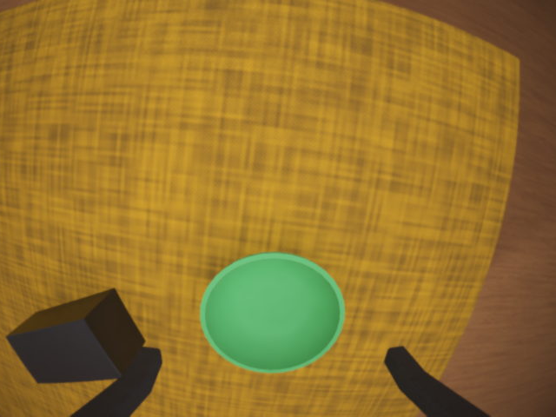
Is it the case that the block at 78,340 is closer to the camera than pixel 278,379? Yep.
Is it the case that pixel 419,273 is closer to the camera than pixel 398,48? Nope.
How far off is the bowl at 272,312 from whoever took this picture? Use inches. 7.4 in.
